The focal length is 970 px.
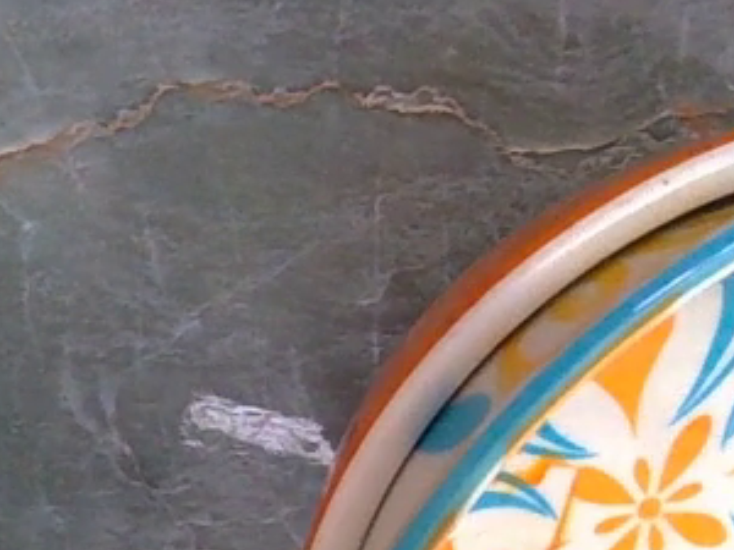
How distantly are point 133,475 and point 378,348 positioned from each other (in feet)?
0.150

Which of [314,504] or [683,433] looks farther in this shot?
[314,504]

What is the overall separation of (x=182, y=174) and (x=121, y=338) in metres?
0.028

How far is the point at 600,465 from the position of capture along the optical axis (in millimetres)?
123

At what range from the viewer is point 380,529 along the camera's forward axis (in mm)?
82

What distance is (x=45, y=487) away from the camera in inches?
6.10

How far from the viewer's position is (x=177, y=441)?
0.154 meters

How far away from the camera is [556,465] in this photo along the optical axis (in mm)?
121

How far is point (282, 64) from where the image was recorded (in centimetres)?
13.9

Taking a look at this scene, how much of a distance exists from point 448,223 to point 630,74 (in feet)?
0.109

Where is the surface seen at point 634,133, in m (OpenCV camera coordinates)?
(0.039, -0.020, 0.146)

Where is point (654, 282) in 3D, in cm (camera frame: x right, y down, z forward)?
(2.3, 0.1, 7.8)

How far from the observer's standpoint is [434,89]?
0.464ft

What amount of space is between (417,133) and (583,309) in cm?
6.5

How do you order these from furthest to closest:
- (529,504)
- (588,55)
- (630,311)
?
(588,55), (529,504), (630,311)

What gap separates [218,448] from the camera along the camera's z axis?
15.5cm

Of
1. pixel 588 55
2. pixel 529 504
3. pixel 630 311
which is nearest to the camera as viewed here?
pixel 630 311

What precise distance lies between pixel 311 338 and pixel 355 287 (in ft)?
0.035

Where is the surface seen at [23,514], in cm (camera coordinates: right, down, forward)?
(-5.8, 4.0, 15.6)

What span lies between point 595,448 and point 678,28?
0.203ft

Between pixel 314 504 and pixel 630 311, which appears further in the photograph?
pixel 314 504

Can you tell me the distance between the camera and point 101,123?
0.139 m

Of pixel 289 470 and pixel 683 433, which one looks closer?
pixel 683 433
